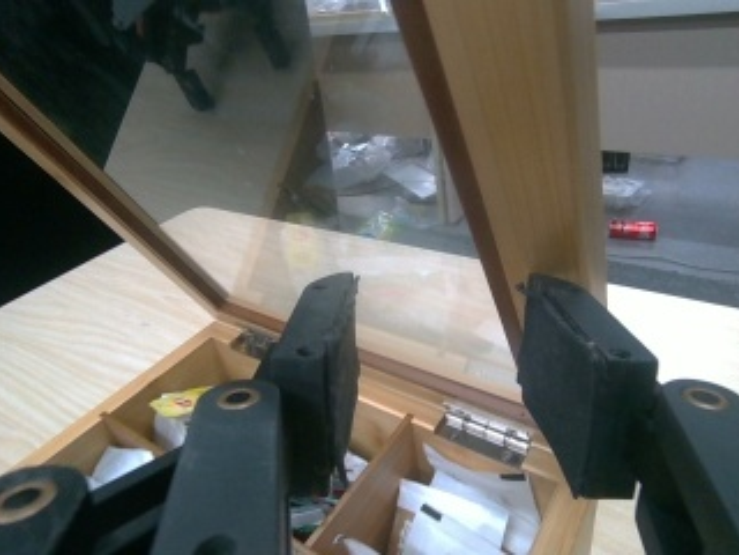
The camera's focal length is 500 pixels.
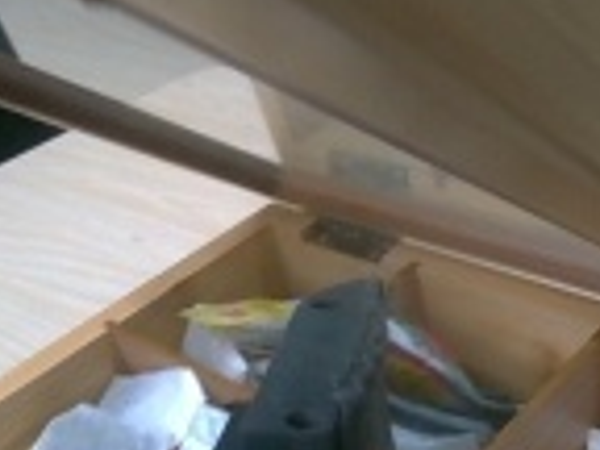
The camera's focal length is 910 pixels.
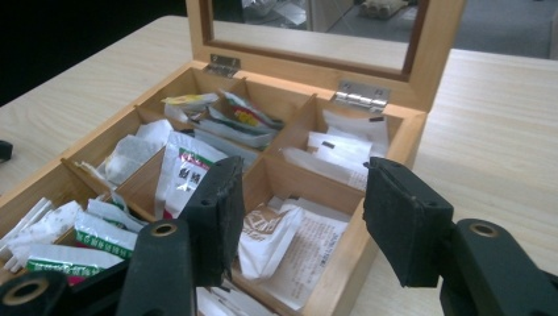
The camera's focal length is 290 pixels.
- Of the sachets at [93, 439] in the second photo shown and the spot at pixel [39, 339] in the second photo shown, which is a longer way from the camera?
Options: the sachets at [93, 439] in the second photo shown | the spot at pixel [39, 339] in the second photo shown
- the spot at pixel [39, 339] in the second photo shown
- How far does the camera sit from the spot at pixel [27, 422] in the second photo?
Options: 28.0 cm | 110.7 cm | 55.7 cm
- 28.0 cm
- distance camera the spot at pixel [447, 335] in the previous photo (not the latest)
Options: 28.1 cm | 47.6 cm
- 28.1 cm
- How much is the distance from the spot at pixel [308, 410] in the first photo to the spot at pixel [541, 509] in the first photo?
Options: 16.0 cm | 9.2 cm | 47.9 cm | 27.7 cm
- 16.0 cm
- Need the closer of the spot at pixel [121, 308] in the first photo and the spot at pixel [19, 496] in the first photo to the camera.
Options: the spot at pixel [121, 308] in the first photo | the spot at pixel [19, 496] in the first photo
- the spot at pixel [19, 496] in the first photo
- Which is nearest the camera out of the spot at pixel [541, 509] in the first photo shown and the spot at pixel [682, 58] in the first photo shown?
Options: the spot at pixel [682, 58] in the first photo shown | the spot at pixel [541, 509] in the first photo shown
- the spot at pixel [541, 509] in the first photo shown
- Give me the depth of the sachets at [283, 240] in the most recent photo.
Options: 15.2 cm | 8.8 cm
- 15.2 cm
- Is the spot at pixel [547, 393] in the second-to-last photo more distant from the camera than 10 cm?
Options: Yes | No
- Yes
